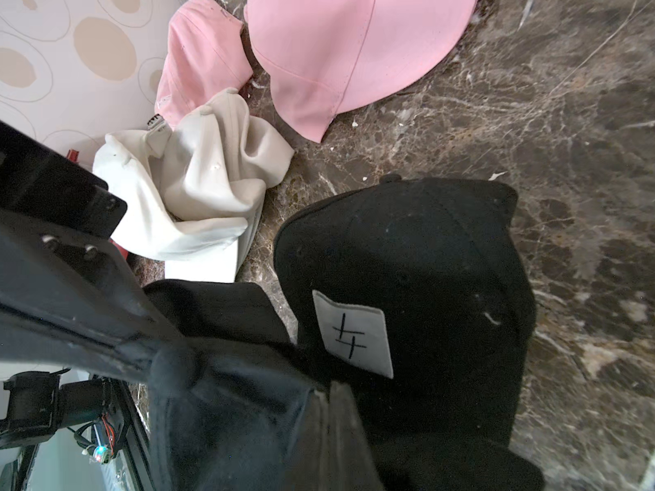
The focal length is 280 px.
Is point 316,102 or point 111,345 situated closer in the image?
point 111,345

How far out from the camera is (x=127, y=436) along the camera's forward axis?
437 millimetres

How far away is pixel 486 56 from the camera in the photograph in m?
0.204

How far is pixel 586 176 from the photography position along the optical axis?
0.518 feet

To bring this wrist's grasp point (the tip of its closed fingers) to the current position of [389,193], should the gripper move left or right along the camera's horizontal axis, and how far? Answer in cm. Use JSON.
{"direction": "right", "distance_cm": 3.2}

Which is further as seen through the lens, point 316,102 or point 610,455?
point 316,102

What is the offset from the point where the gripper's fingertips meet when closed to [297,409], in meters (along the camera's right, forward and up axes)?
(-0.012, 0.000, -0.003)

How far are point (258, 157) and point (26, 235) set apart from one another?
7.77 inches

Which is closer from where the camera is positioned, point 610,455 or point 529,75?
point 610,455

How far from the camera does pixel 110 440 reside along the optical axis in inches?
17.24

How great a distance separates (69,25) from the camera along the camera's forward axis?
1.766 feet

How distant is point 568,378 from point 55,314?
23.7cm

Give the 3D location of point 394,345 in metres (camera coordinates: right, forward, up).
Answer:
(0.036, 0.146, -0.049)

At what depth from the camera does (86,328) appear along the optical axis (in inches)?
3.91

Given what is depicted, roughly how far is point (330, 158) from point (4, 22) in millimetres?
669

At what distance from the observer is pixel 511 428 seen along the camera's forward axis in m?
0.152

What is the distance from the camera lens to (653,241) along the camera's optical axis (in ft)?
0.454

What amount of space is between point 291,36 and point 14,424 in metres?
0.582

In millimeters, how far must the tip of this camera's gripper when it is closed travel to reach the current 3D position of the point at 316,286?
77

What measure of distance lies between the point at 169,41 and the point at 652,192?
1.685ft

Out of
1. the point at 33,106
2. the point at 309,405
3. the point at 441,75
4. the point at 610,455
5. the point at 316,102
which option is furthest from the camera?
the point at 33,106

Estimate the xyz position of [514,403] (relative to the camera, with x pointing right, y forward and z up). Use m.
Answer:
(0.102, 0.149, -0.081)

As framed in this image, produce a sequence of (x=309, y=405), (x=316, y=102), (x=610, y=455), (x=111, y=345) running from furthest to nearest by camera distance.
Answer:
(x=316, y=102)
(x=610, y=455)
(x=111, y=345)
(x=309, y=405)

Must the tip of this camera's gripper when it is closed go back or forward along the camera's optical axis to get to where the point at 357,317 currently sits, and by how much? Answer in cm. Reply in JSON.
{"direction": "forward", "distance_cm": 5.6}

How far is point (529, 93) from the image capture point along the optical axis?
0.183 meters

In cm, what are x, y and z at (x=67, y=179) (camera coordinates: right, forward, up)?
(-12.4, 13.1, 2.9)

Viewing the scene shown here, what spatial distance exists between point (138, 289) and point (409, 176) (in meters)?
0.196
